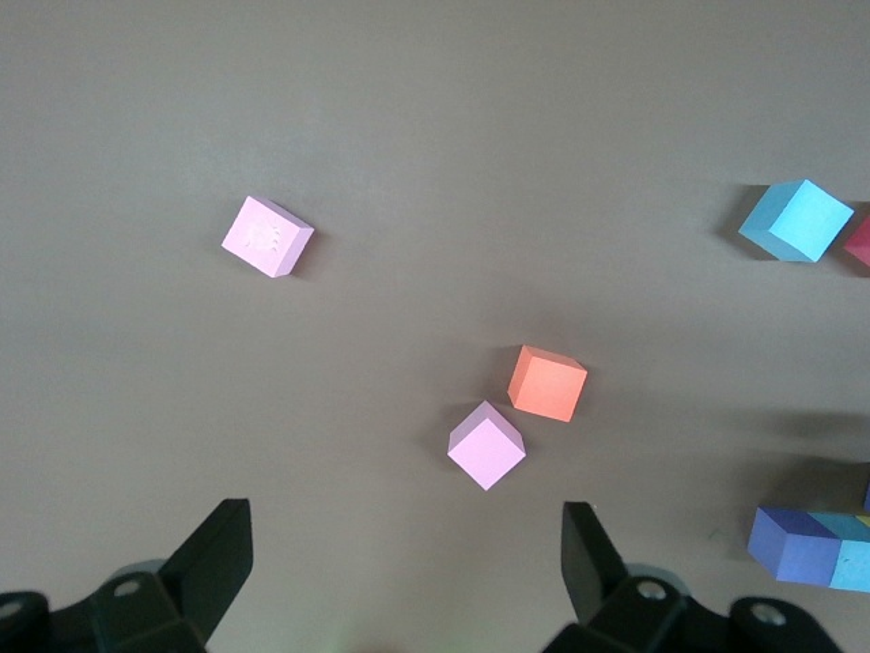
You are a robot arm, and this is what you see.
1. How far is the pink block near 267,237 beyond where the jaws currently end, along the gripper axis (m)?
0.385 m
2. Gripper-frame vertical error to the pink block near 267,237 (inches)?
up: 5.0 in
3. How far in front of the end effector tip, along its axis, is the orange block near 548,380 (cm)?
39.1 cm
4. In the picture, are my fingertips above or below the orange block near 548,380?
below
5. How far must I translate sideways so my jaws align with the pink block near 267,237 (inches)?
left: 6.5 in
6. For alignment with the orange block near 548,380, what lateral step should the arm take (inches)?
right: 4.9 in
